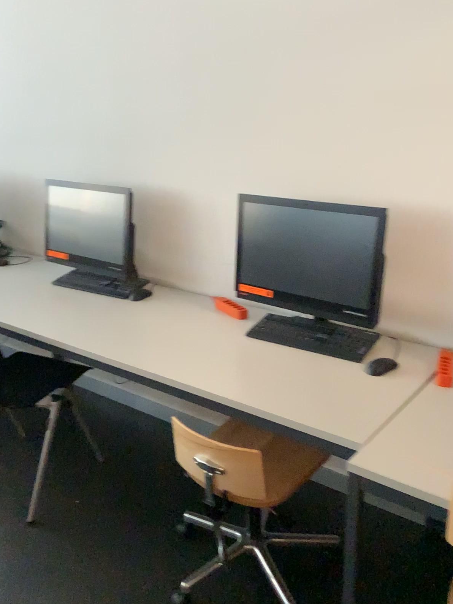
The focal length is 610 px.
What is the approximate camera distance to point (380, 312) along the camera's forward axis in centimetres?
219

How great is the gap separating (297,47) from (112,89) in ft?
3.17

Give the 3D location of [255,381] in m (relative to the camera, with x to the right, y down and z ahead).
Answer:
(0.09, 0.24, 1.87)

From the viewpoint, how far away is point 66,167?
3.06m

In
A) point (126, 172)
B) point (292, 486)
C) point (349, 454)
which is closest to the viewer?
point (349, 454)

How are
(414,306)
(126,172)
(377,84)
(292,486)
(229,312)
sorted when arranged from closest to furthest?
(292,486)
(377,84)
(414,306)
(229,312)
(126,172)

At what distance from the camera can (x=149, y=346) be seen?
2.13m

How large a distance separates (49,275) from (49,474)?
0.96 meters

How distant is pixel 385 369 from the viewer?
192 centimetres

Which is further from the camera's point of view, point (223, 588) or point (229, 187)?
point (229, 187)

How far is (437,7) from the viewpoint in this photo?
5.88 feet

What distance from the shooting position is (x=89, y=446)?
9.04 ft

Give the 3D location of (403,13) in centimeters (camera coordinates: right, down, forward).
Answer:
(54, -89, 186)

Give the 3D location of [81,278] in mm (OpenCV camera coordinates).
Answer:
(-685, -112, 2880)

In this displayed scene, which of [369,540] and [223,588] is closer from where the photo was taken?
[223,588]

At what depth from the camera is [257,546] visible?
2144 millimetres

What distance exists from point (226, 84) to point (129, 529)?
1.73 m

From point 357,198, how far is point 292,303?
46 centimetres

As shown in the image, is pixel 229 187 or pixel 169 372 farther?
pixel 229 187

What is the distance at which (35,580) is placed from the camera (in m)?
2.08

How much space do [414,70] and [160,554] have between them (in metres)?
1.84

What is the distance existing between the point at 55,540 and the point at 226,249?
130 cm

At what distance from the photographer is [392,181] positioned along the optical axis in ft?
6.66
